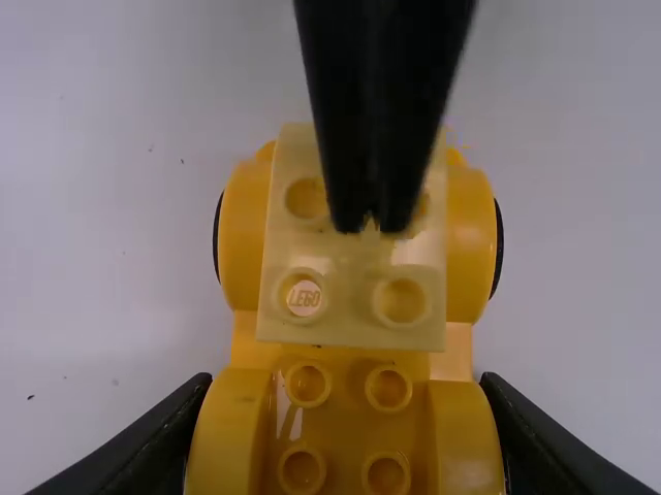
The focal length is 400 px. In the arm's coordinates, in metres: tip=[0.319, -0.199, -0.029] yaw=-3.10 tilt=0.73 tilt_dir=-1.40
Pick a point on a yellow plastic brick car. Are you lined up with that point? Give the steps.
Yellow plastic brick car: at (245, 242)
Where the gripper would land if lowered vertically: (341, 397)
Gap right in the image ≈ -0.015 m
Gap up in the image ≈ 0.031 m
Image right, in the arm's axes = (cos(yaw), sin(yaw)) = (cos(-3.10), sin(-3.10)) = (-0.999, -0.042)
Image up, in the arm's axes = (-sin(yaw), cos(yaw)) = (0.042, -0.999)
Move = gap right · image right + gap up · image up = -0.015 · (-0.999, -0.042) + 0.031 · (0.042, -0.999) = (0.016, -0.030) m
Goal = tip + move = (0.319, -0.199) + (0.016, -0.030) = (0.335, -0.229) m
Distance to move = √(0.016² + (-0.030)²) = 0.034 m
Lined up (within 0.02 m)? 0.034 ≥ 0.02, so no
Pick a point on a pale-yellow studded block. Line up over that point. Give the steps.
Pale-yellow studded block: at (351, 300)
Where the gripper would land if lowered vertically: (341, 397)
Gap right in the image ≈ 0.006 m
Gap up in the image ≈ 0.018 m
Image right, in the arm's axes = (cos(yaw), sin(yaw)) = (cos(-3.10), sin(-3.10)) = (-0.999, -0.042)
Image up, in the arm's axes = (-sin(yaw), cos(yaw)) = (0.042, -0.999)
Move = gap right · image right + gap up · image up = 0.006 · (-0.999, -0.042) + 0.018 · (0.042, -0.999) = (-0.005, -0.018) m
Goal = tip + move = (0.319, -0.199) + (-0.005, -0.018) = (0.314, -0.217) m
Distance to move = √((-0.005)² + (-0.018)²) = 0.019 m
Lined up to begin with (within 0.02 m)? 0.019 < 0.02, so yes
